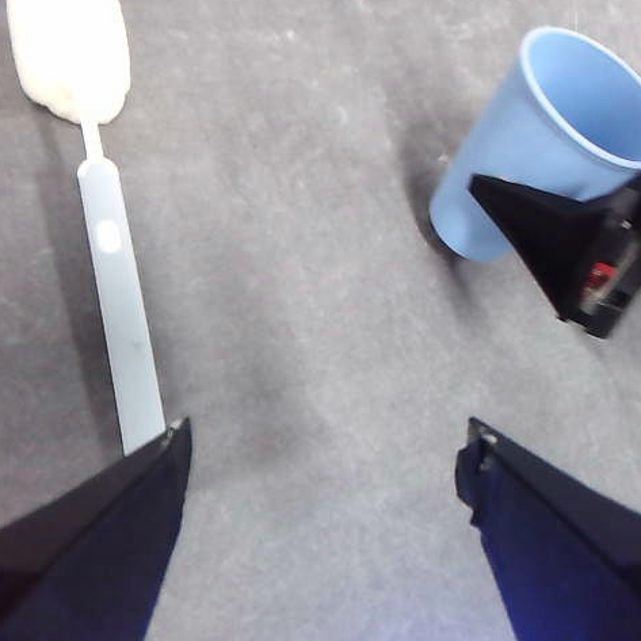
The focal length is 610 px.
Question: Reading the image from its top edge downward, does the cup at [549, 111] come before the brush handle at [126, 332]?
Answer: yes

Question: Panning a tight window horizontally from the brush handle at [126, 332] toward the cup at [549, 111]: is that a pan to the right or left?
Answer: right

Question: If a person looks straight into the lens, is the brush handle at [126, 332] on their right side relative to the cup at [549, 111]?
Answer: yes

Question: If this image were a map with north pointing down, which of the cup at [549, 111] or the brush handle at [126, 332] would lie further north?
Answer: the brush handle

